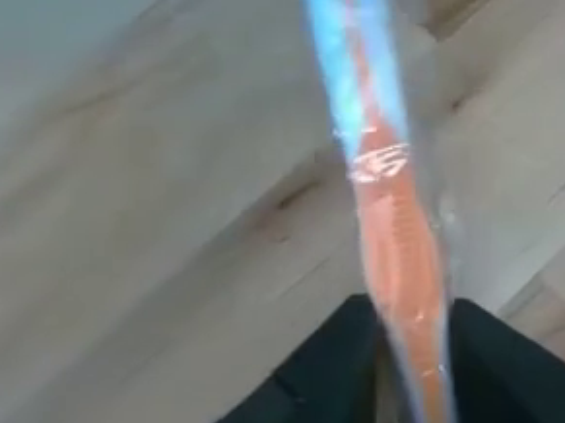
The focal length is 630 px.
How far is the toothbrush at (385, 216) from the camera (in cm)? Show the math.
Actual size ≈ 1.0 cm
Edge pixels: (359, 222), (424, 208)
Apparent size = √((424 - 359)² + (222 - 208)²) = 66 px
Depth = focal length × actual size / apparent size = 630 × 1.0 / 66 = 9.5 cm
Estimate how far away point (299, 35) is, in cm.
10.7
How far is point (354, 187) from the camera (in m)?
0.097
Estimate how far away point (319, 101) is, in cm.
10.3
